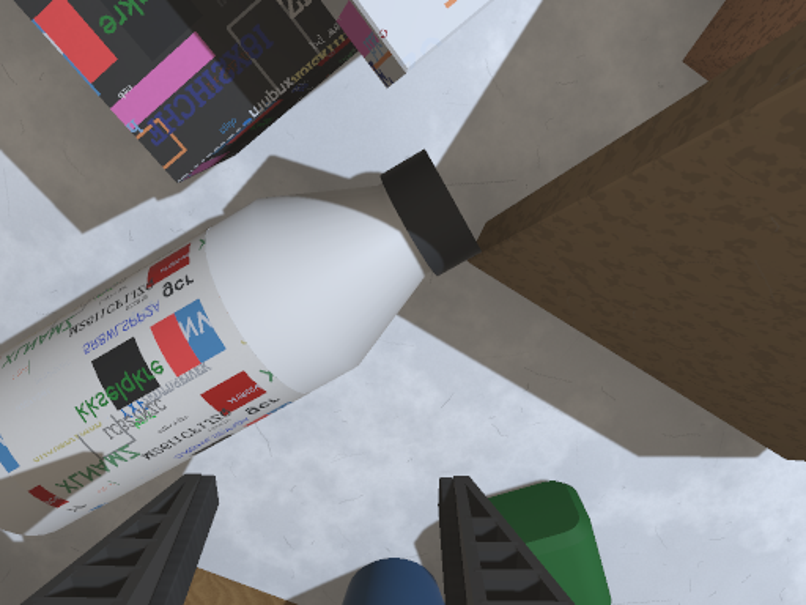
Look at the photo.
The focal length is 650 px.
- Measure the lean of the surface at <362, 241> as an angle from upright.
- 60 deg
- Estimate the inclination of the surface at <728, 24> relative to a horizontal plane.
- 90 deg
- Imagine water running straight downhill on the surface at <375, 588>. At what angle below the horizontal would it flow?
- 80 deg
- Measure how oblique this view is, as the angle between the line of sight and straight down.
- 19 deg
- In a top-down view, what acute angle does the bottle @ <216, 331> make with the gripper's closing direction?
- 31 deg
